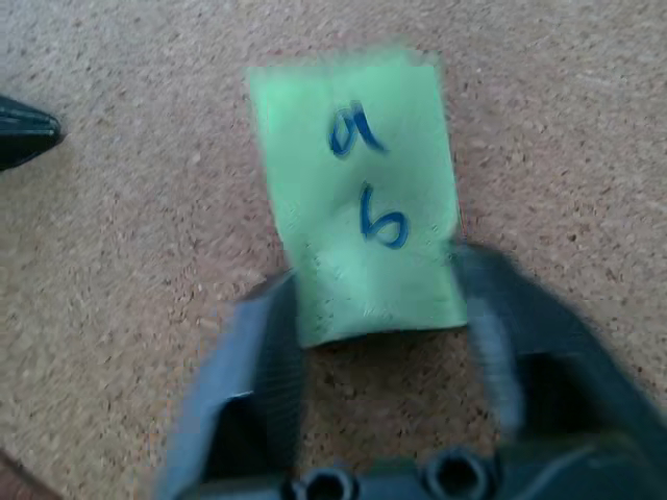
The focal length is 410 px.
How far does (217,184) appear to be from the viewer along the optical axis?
0.432 ft

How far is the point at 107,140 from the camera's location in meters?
0.146

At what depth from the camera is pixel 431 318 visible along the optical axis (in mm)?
104

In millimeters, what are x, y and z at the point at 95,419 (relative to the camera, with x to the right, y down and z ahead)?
(-63, 45, 109)

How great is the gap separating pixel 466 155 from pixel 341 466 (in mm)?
92

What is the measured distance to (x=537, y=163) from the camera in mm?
118

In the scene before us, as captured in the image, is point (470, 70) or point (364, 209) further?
point (470, 70)

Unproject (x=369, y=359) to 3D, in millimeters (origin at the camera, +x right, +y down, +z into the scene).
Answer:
(10, 28, 104)

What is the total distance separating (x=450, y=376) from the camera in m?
0.100

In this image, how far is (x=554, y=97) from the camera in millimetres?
125

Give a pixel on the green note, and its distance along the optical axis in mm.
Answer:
(359,186), 106 mm

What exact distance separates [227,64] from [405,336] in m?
0.117

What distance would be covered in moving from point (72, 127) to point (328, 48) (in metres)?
0.099

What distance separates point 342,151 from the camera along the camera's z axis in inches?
4.11

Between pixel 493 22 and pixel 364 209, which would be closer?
pixel 364 209

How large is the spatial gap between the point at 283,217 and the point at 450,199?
0.045 meters

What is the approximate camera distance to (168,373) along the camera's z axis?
0.111 metres
